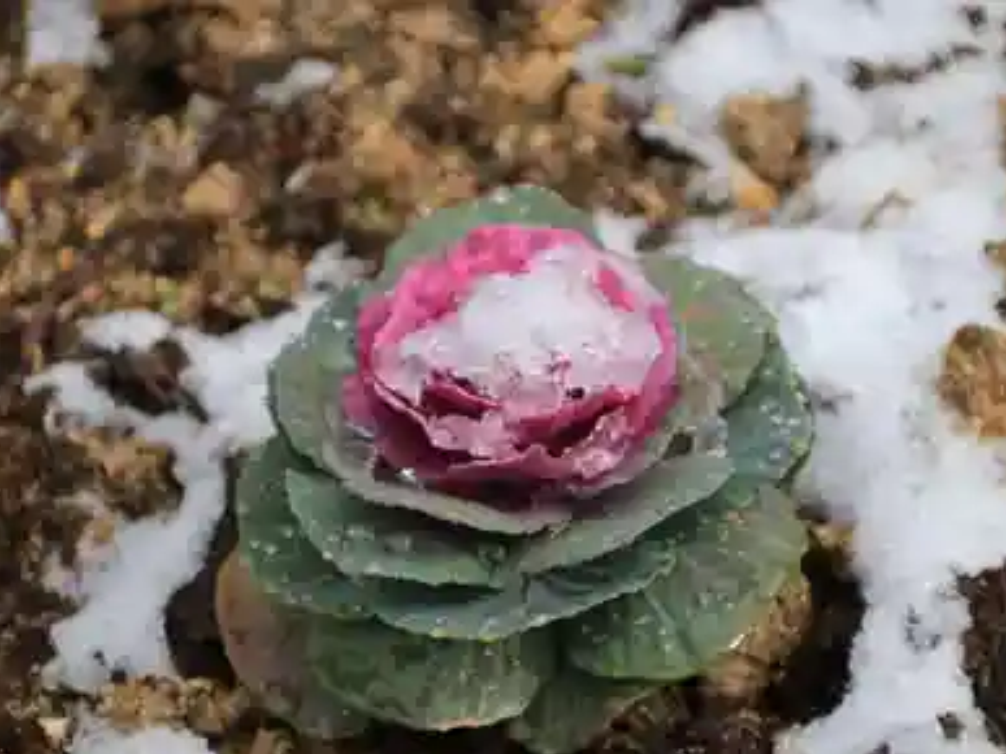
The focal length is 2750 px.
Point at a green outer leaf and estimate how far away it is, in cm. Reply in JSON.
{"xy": [515, 599], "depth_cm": 82.6}
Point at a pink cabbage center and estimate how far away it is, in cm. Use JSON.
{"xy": [523, 352], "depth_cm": 82.0}
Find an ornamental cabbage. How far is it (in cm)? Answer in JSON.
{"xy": [515, 484], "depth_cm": 83.1}
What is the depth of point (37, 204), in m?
1.068
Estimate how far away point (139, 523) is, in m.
0.969
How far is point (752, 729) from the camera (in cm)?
89.1
